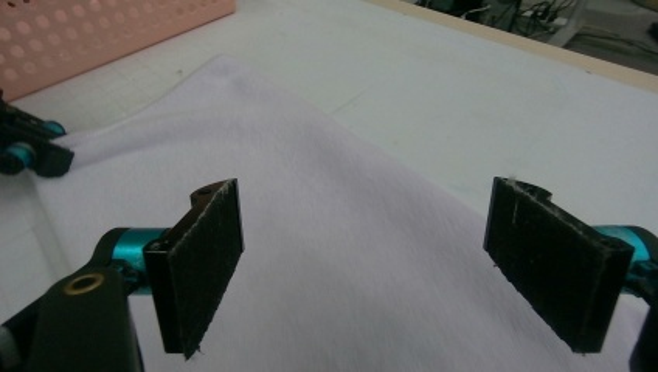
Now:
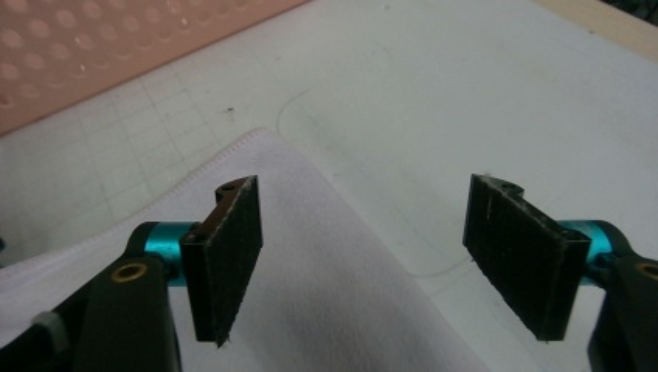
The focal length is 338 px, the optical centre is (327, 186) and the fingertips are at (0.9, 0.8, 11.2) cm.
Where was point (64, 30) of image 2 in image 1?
[59, 23]
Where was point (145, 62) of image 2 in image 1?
[121, 50]
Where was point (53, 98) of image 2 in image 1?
[47, 74]
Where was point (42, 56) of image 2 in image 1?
[42, 41]
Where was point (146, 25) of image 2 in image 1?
[129, 19]
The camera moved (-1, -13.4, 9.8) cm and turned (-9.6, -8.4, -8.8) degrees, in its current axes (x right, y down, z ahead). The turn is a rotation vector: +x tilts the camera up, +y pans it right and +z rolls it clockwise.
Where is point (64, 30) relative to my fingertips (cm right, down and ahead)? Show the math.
In image 1: (59, 23)
Lens distortion: small
With the camera's turn undone = (59, 23) rotated by (9.6, 8.4, 8.8) degrees = (140, -70)
Disparity in y = -70 − 30 = -100 px
Pixels from centre = -70 − 186 = -256 px
Depth = (focal length × move down − pixels from centre × move ahead) / disparity = (338 × (-13.4) − (-256) × 9.8) / (-100) = (-4529.2 − (-2508.8)) / (-100) = -2020.4 / (-100) = 20.2 cm
Right of the camera ≈ -15.9 cm
Down from the camera ≈ -9.5 cm
From the fingertips = (right, down, depth) − fingertips = (-15.9, -9.5, 20.2) − (0.9, 0.8, 11.2) = (-16.8, -10.3, 9.0) cm
If I closed now, would that point be between the fingertips? no
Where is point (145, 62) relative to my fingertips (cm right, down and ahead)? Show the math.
In image 1: (121, 50)
Lens distortion: small
With the camera's turn undone = (121, 50) rotated by (9.6, 8.4, 8.8) degrees = (196, -36)
Disparity in y = -36 − 62 = -98 px
Pixels from centre = -36 − 186 = -222 px
Depth = (focal length × move down − pixels from centre × move ahead) / disparity = (338 × (-13.4) − (-222) × 9.8) / (-98) = (-4529.2 − (-2175.6)) / (-98) = -2353.6 / (-98) = 24.0 cm
Right of the camera ≈ -13.1 cm
Down from the camera ≈ -8.9 cm
From the fingertips = (right, down, depth) − fingertips = (-13.1, -8.9, 24.0) − (0.9, 0.8, 11.2) = (-14.0, -9.7, 12.8) cm
If I closed now, would that point be between the fingertips? no
